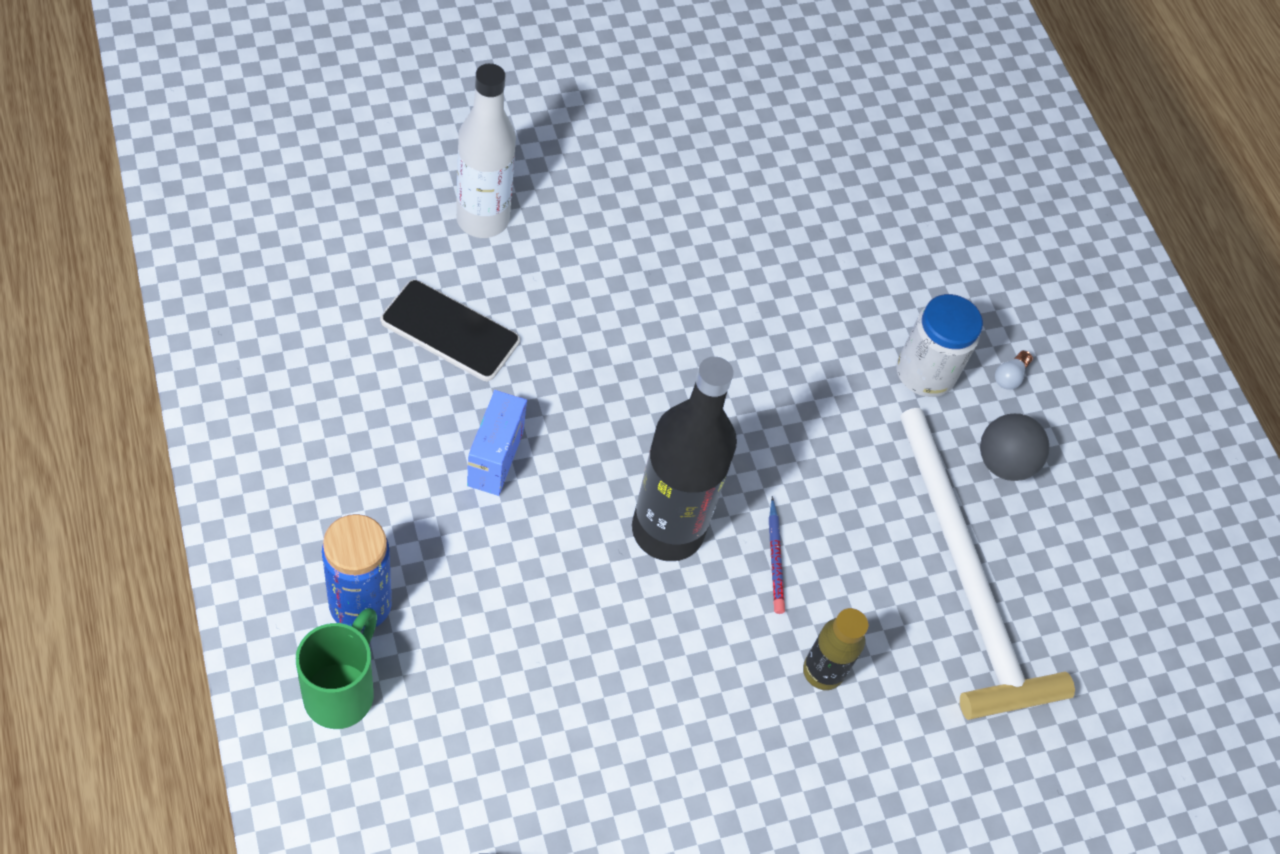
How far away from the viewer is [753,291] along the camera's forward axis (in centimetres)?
175.3

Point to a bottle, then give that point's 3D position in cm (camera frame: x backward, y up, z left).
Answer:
(686, 468), at (-141.1, -3.7, -4.2)

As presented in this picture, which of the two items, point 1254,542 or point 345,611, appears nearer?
point 345,611

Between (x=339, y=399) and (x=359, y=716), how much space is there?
0.349 m

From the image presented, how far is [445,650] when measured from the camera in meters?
1.498

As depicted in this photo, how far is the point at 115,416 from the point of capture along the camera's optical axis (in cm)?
261.1

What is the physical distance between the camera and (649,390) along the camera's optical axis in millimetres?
1672

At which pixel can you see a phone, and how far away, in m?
(450, 330), 1.670 m

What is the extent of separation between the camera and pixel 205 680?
2.404 m

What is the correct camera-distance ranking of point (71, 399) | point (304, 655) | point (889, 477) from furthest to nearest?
point (71, 399), point (889, 477), point (304, 655)

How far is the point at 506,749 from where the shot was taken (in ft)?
4.778

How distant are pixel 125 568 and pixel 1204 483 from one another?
163.6 cm

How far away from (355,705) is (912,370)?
0.686 m

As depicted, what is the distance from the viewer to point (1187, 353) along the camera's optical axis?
1782mm

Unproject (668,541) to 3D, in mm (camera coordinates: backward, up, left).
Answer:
(-1534, -112, -28)

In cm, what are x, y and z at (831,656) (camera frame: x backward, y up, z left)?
(-145.6, -21.4, -17.8)

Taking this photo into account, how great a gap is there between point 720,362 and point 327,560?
390 millimetres

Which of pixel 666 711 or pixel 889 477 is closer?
pixel 666 711

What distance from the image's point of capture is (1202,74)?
3.321 metres
